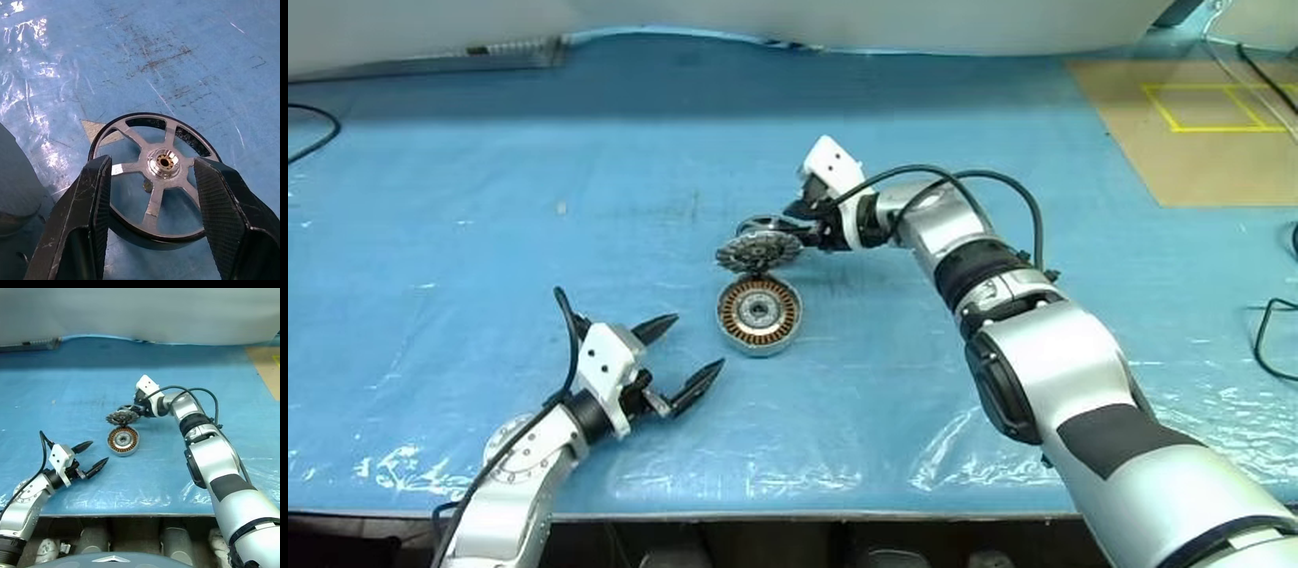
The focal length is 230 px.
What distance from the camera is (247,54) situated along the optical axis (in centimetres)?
22.8

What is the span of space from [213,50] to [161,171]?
0.502ft

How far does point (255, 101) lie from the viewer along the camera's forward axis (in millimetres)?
197

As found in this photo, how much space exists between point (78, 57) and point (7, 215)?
191 millimetres

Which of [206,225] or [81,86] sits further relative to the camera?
[81,86]

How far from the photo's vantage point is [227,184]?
7.7 centimetres

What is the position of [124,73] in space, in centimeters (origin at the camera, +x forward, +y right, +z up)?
(21.2, -1.4, 6.1)

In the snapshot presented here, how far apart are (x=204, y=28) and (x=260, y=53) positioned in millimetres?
64

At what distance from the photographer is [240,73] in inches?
8.41

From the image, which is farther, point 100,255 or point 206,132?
point 206,132

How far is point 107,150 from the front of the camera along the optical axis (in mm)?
168

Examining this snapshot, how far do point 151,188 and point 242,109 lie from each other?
106 mm

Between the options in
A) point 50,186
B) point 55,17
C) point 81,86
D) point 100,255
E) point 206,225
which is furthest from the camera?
point 55,17

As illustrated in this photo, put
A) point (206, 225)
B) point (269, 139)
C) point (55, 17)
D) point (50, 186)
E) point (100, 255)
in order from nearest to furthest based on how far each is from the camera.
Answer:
point (100, 255) → point (206, 225) → point (50, 186) → point (269, 139) → point (55, 17)

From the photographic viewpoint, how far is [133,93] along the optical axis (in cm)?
19.9

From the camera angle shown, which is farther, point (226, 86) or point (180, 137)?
point (226, 86)

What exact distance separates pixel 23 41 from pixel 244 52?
0.749 ft

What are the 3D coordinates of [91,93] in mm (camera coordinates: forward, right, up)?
(199, -42, 41)

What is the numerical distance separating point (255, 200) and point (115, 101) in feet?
0.47

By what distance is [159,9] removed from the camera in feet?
0.89

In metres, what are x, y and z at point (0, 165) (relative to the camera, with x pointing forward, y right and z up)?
(0.076, -0.048, -0.009)

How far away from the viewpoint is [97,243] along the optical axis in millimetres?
66

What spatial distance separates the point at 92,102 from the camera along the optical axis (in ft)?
0.63
